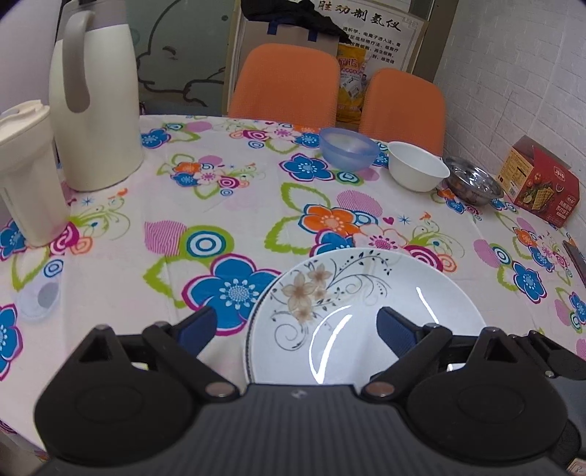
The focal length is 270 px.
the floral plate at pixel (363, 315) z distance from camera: 200 mm
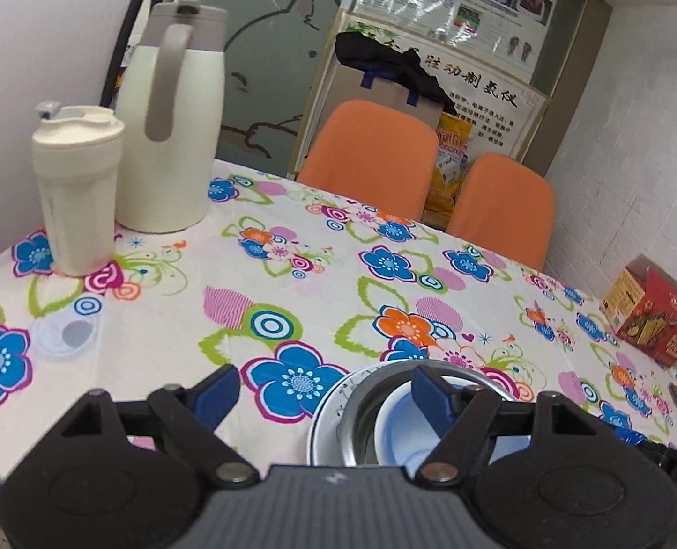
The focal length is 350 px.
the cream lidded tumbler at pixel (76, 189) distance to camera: 216 mm
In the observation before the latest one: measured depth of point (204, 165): 356 mm
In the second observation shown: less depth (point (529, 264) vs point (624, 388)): point (624, 388)
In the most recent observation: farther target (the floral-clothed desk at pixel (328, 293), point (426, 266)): point (426, 266)
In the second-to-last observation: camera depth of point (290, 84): 813 mm
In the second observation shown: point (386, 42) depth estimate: 1175 mm
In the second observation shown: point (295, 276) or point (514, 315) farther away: point (514, 315)
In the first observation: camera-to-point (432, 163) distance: 434 mm
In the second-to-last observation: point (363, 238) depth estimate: 305 mm
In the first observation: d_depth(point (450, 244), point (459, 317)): 154 mm
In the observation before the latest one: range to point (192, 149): 386 mm
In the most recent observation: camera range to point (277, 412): 234 mm
